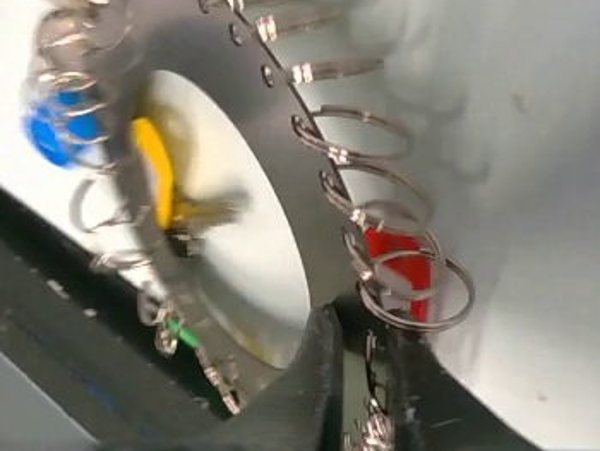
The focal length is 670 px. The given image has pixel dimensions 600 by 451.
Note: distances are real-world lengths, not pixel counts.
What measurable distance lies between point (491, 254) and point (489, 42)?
0.047m

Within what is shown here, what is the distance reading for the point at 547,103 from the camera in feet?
0.394

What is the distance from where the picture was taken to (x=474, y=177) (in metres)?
0.140

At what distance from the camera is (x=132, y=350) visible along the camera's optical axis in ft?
1.021

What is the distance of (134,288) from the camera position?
0.318 metres

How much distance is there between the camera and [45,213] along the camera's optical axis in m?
0.311

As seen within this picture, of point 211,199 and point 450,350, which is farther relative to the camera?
point 211,199

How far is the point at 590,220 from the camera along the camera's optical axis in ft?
0.409

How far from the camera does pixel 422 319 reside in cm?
15.4

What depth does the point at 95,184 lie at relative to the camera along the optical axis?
0.867 ft

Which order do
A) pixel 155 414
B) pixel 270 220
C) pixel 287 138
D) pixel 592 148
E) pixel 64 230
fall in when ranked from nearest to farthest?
pixel 592 148
pixel 287 138
pixel 270 220
pixel 64 230
pixel 155 414

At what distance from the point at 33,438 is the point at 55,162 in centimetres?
35.5

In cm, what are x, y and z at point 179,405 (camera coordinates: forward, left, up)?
(30.3, 5.3, -8.0)

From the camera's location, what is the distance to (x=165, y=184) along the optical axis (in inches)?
8.52

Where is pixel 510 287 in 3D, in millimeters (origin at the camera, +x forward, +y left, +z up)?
(146, -47, -14)

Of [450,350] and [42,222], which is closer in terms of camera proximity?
[450,350]

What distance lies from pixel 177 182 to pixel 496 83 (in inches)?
4.75

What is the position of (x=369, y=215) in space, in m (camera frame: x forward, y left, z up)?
(0.151, -0.016, 0.002)

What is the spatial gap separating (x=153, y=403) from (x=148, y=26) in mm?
208

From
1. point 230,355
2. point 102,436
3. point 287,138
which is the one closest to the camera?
point 287,138

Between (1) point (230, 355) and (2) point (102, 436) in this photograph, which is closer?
(1) point (230, 355)

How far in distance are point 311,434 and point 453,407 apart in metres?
0.020

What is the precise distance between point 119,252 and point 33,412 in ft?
0.886
